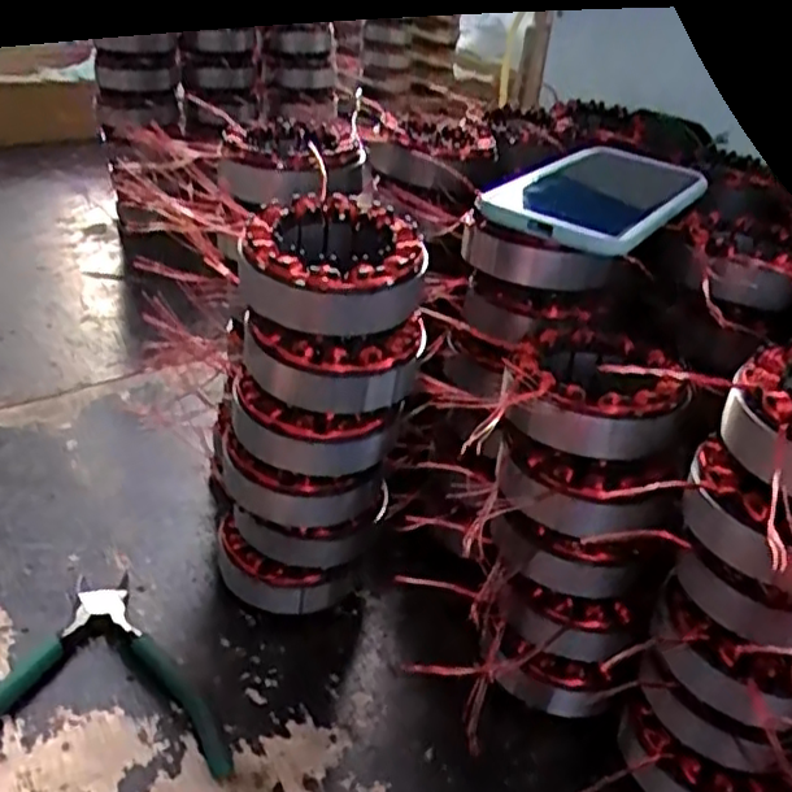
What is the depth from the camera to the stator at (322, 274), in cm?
38.4
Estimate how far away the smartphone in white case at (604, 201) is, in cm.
45.7
